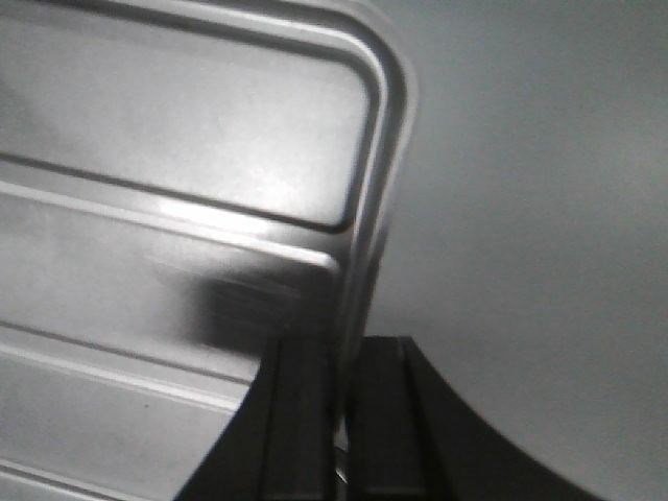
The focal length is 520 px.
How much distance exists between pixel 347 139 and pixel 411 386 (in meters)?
0.062

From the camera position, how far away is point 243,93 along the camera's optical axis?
0.126 m

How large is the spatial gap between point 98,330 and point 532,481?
11.5cm

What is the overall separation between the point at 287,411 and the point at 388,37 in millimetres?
83

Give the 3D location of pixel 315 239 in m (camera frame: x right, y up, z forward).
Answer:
(-0.004, -0.001, 0.131)

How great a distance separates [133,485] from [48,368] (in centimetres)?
4.6

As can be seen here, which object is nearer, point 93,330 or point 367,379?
point 367,379

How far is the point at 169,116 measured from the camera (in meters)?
0.129

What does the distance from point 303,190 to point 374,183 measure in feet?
0.060

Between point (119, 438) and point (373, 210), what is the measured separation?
0.100 m

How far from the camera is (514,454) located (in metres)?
0.073

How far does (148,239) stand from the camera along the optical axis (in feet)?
0.428

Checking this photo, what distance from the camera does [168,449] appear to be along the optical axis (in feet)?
0.507

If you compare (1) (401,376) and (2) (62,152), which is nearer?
(1) (401,376)

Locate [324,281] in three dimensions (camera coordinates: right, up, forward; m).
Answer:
(-0.002, -0.012, 0.133)

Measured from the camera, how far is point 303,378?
0.098m

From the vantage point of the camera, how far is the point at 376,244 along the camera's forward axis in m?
0.135

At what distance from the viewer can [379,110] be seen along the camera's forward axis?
0.125 meters

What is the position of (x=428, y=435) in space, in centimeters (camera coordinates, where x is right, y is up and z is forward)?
(1.5, -3.1, 8.0)

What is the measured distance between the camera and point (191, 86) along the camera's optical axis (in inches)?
5.00

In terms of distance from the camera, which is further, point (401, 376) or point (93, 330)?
point (93, 330)
